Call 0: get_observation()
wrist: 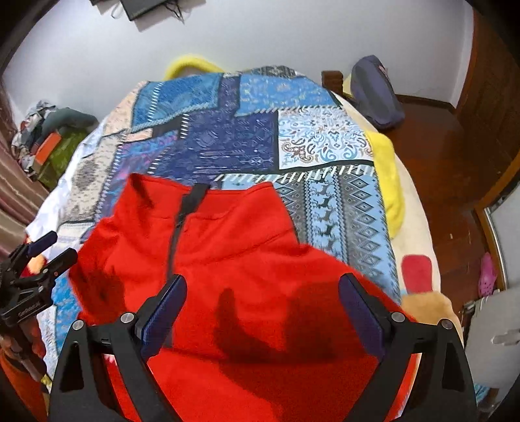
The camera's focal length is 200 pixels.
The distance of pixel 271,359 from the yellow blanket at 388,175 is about 25.2 cm.
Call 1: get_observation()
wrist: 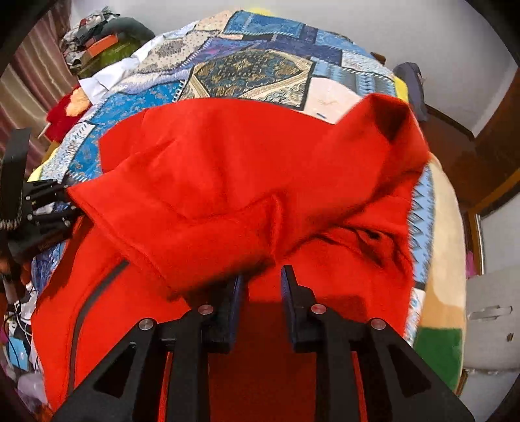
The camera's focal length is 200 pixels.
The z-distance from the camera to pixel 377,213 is 13.2 cm.
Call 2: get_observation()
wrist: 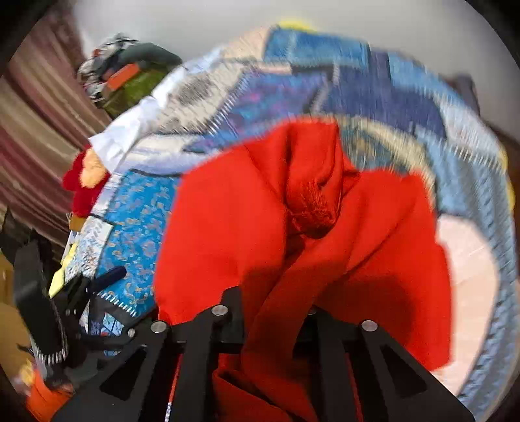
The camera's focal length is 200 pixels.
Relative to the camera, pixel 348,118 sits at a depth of 20.8 cm.
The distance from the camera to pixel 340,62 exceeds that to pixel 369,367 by 27.5 cm.
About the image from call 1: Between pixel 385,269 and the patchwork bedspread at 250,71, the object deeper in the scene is the patchwork bedspread at 250,71.
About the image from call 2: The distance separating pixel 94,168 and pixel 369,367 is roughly 65.8 cm.
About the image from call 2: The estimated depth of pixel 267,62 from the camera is 38.0 cm.
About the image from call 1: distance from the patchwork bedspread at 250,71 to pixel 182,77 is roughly 16.3 cm
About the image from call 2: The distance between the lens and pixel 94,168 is 40.7 cm.
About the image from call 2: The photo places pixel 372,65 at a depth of 29.6 cm.
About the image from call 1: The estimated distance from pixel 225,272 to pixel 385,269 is 11.6 cm.
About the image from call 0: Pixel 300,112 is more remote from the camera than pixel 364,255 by 11.5 cm.
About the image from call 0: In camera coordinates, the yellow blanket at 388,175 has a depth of 22.3 cm.
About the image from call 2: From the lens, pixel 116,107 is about 105.3 cm away.
